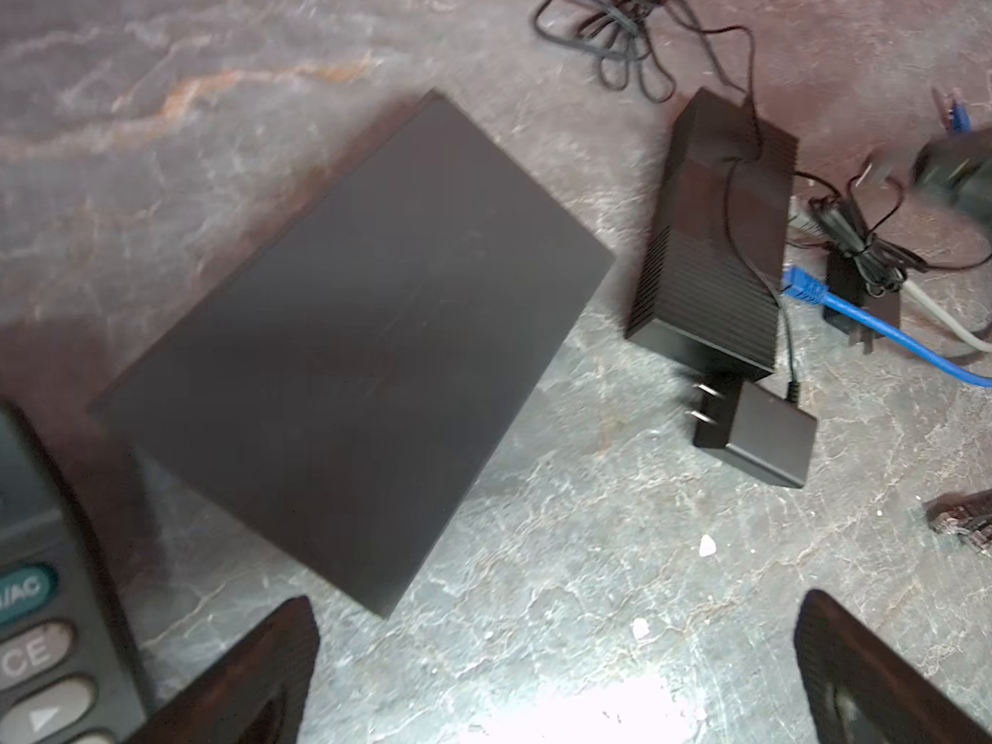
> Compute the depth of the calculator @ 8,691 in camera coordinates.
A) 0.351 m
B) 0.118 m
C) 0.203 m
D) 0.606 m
B) 0.118 m
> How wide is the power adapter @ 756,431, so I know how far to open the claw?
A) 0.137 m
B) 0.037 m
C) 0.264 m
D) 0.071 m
B) 0.037 m
